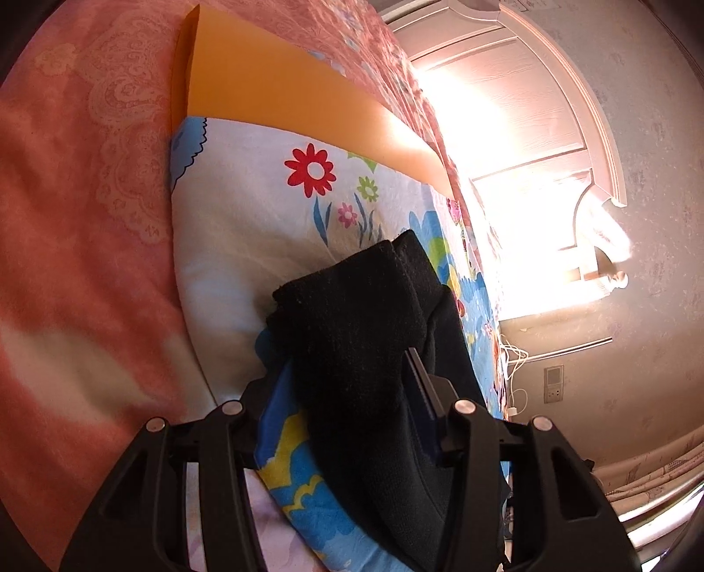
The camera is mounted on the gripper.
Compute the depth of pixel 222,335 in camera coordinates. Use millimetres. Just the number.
102
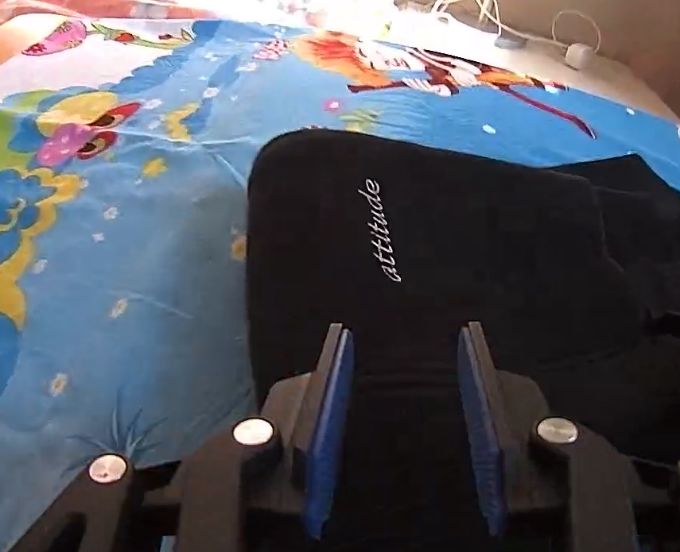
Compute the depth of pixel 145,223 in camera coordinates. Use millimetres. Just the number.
278
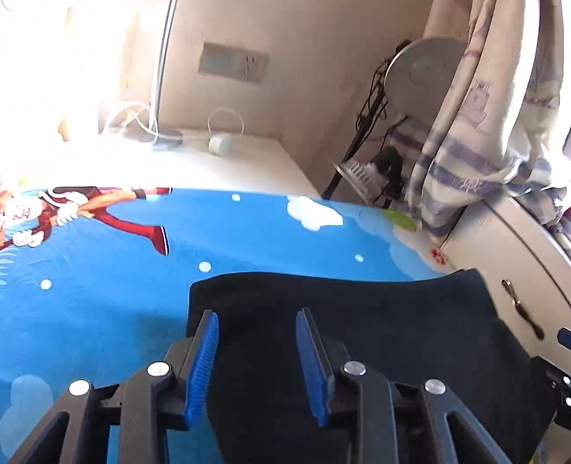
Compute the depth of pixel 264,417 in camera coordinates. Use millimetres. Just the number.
131
